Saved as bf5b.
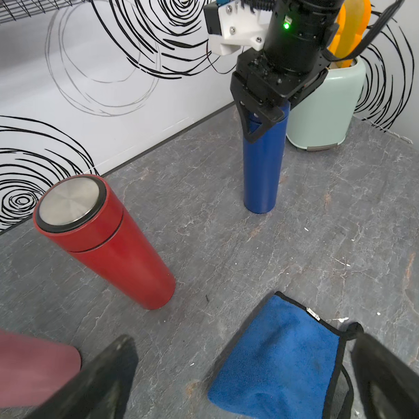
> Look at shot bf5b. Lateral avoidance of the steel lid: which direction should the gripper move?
right
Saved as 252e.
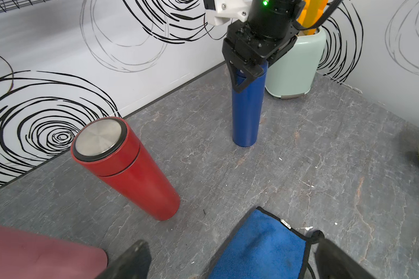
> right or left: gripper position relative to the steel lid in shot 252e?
right
